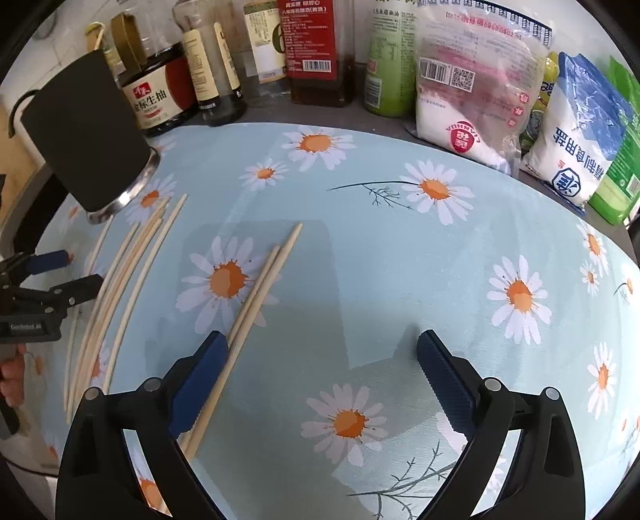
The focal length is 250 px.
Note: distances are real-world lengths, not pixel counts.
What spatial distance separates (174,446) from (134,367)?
0.353ft

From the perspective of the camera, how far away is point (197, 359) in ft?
0.28

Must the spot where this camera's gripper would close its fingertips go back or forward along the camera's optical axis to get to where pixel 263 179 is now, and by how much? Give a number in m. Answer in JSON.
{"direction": "forward", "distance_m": 0.048}

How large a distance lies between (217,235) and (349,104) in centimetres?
20.5

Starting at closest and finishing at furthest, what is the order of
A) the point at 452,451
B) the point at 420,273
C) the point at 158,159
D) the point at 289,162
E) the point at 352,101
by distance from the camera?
1. the point at 452,451
2. the point at 420,273
3. the point at 289,162
4. the point at 158,159
5. the point at 352,101

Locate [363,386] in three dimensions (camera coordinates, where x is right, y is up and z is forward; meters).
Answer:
(0.021, -0.058, 0.107)

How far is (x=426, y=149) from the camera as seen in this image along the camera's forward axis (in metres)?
0.18

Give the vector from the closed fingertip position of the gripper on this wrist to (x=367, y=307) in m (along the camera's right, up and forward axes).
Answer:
(0.024, 0.015, -0.003)

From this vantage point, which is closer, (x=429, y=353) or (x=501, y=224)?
(x=429, y=353)

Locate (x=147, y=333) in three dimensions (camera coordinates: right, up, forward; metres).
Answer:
(-0.109, -0.043, 0.124)

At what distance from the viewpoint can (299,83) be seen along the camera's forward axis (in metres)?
0.21

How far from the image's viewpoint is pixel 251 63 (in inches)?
7.47

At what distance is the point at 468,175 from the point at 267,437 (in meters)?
0.23

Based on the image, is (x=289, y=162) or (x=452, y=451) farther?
(x=289, y=162)

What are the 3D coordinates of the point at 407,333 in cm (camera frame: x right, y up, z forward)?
(4.5, -3.4, 11.8)

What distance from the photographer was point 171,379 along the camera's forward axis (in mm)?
70

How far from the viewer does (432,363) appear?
93 mm

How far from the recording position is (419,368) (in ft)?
0.36

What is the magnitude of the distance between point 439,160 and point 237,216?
16.9cm

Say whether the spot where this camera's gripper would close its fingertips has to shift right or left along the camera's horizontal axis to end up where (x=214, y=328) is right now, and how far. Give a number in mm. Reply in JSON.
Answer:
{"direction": "left", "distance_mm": 59}

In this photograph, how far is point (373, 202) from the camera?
15.9cm

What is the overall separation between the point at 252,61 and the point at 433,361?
0.30 m

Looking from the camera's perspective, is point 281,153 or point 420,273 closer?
point 420,273

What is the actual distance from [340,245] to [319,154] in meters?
0.09

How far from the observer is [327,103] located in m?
0.23

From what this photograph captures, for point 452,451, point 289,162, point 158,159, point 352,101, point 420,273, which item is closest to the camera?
point 452,451

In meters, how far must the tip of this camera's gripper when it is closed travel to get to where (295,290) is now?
0.03
